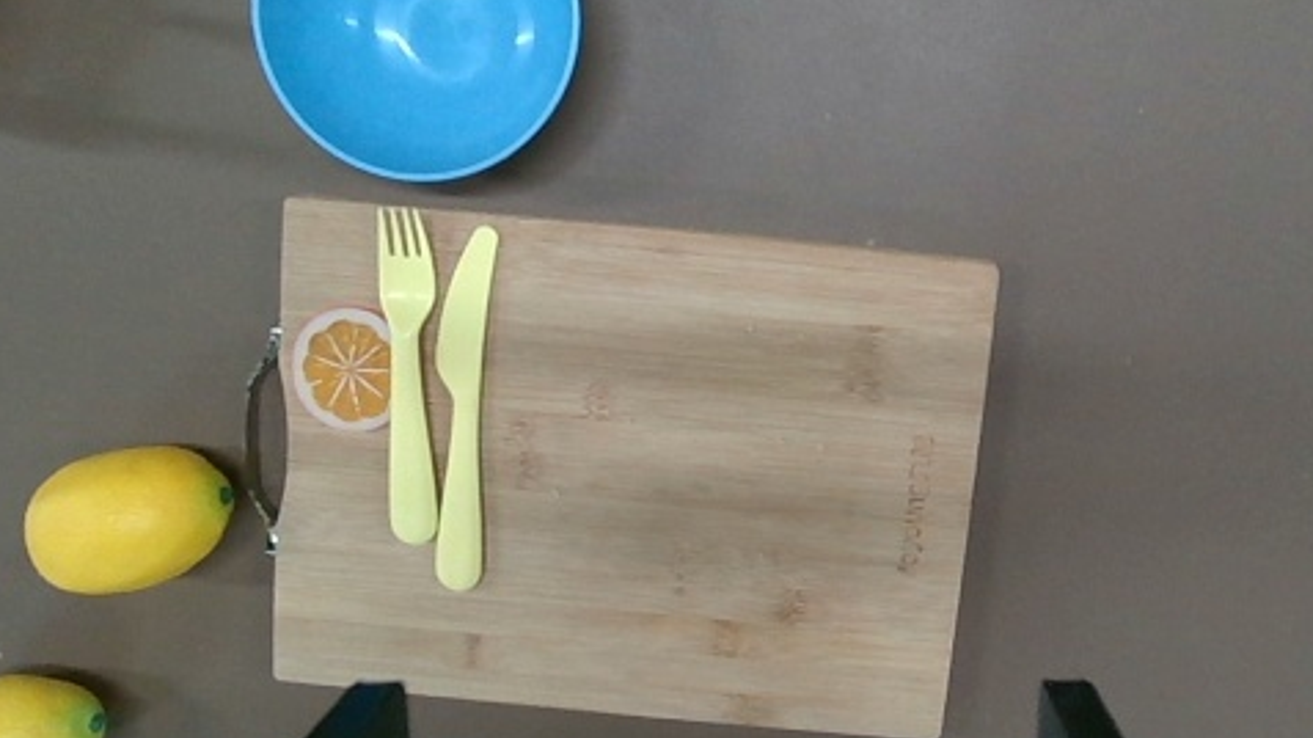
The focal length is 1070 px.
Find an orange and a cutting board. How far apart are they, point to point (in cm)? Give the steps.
Orange: pixel (339, 378), depth ≈ 48.9 cm
Cutting board: pixel (733, 425), depth ≈ 49.8 cm
Gap across the image ≈ 18.2 cm
Depth gap = 49.8 − 48.9 = 0.9 cm
Distance = √(gap across the image² + depth gap²) = √(18.2² + 0.9²) = 18.2 cm
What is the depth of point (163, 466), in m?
0.47
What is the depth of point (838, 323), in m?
0.49
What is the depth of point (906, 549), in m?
0.51
